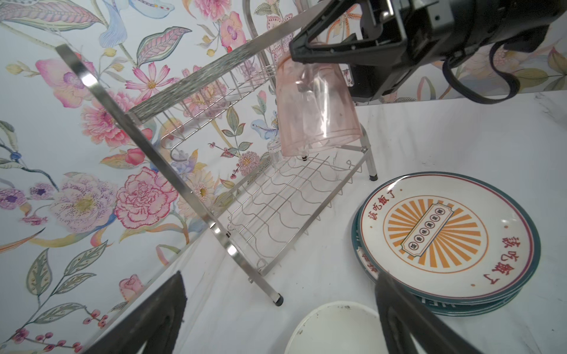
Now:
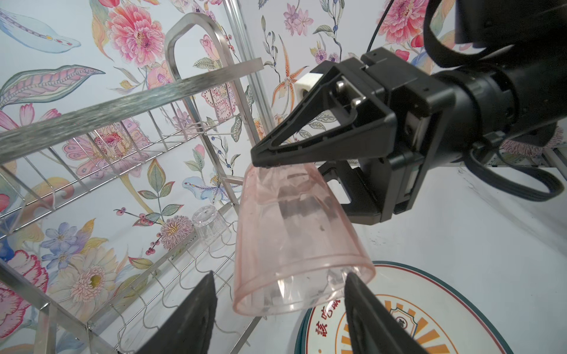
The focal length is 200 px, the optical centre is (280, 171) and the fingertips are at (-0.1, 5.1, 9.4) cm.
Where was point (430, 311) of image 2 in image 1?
[466, 203]
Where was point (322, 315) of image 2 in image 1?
[373, 208]
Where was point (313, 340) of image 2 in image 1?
[366, 221]
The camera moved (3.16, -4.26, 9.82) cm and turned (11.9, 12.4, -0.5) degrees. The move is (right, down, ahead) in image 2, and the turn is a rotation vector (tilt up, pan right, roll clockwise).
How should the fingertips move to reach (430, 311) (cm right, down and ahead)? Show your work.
In image 1: (466, 203)
Lens distortion: small, but non-square pixels can throw off triangulation
Depth ≈ 23.8 cm
Right of the camera ≈ 17.9 cm
Down from the camera ≈ 15.6 cm
From the fingertips = (right, down, depth) − fingertips = (17.9, 15.6, 23.8) − (-0.1, 5.1, 9.4) = (18.0, 10.5, 14.4) cm
If I closed now, would that point be between the fingertips? no
